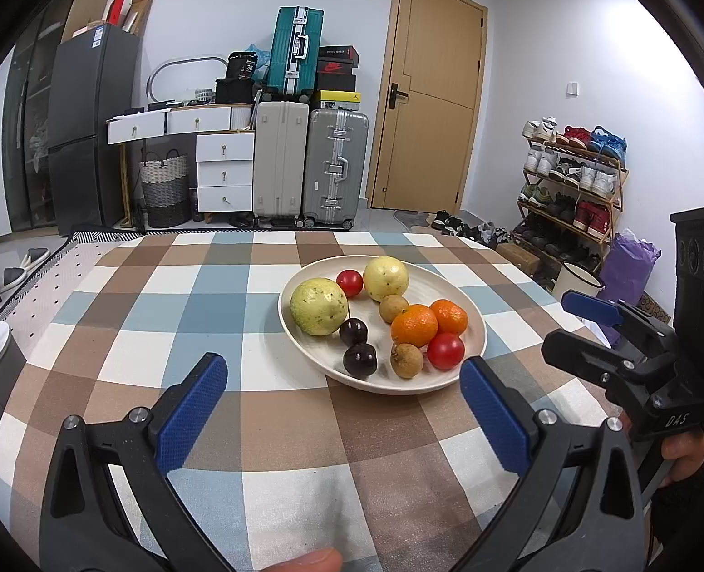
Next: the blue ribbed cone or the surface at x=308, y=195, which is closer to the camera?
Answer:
can't see any blue ribbed cone
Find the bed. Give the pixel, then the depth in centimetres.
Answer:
not in the image
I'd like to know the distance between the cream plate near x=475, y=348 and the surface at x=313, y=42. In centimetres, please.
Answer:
198 centimetres
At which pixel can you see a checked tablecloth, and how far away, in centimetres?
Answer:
x=191, y=308, 29 centimetres
